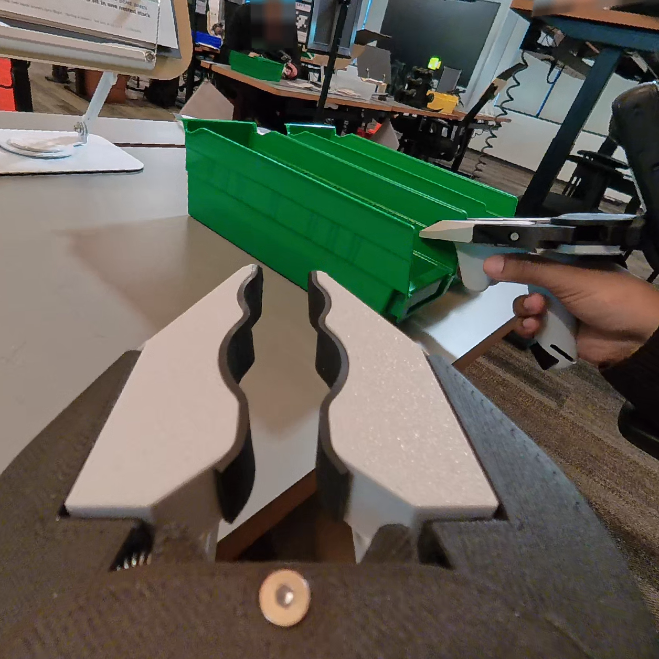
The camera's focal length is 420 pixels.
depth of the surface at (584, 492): 137 cm
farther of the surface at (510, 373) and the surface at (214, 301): the surface at (510, 373)
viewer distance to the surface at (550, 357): 36 cm
